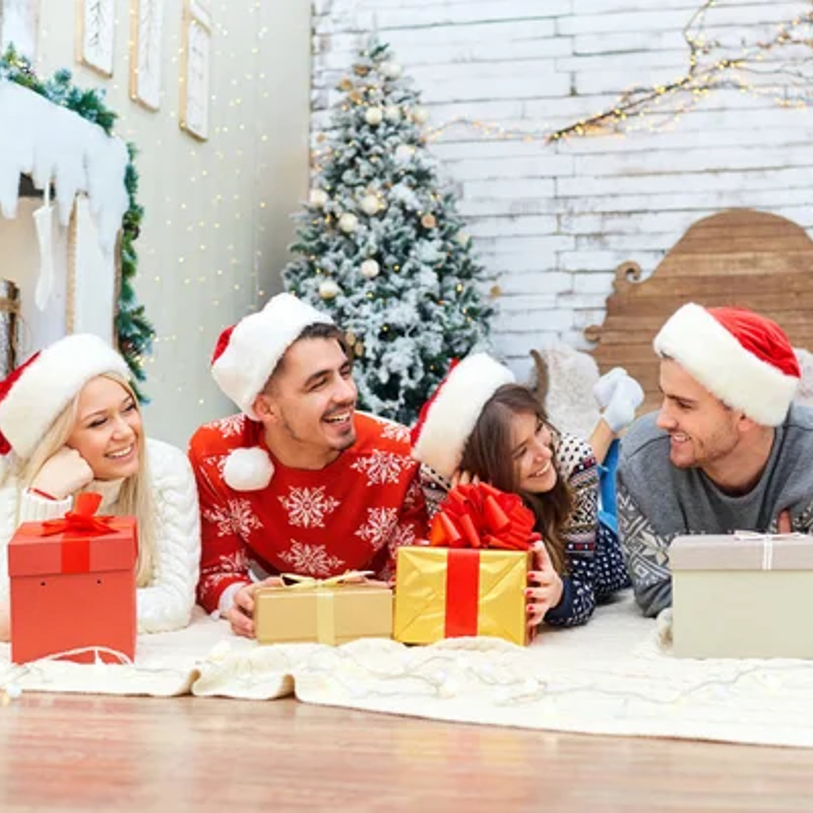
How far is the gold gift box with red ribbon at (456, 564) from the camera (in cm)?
202.7
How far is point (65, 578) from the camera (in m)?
1.868
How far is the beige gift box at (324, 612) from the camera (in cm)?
203.5
